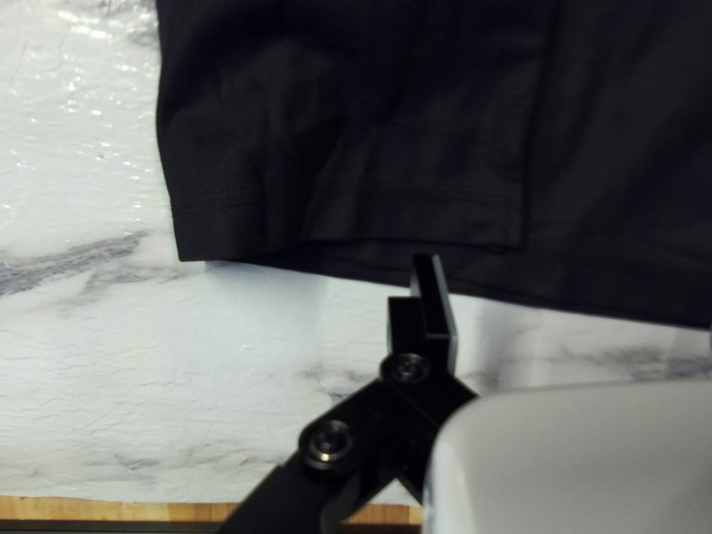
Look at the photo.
Looking at this photo, is point x=672, y=195 farther from the camera than point x=336, y=439?
Options: No | Yes

Yes

For point x=167, y=457 and point x=241, y=92, which is farther from the camera?
Options: point x=167, y=457 | point x=241, y=92

point x=167, y=457

which one closer to camera, point x=193, y=376 or point x=261, y=72?
Options: point x=261, y=72 | point x=193, y=376

point x=261, y=72

Give me the depth of point x=315, y=380.
Options: 0.118 meters | 0.259 meters

0.259 meters

Please determine how far apart point x=241, y=92 and point x=261, y=72 are.

0.010 meters.

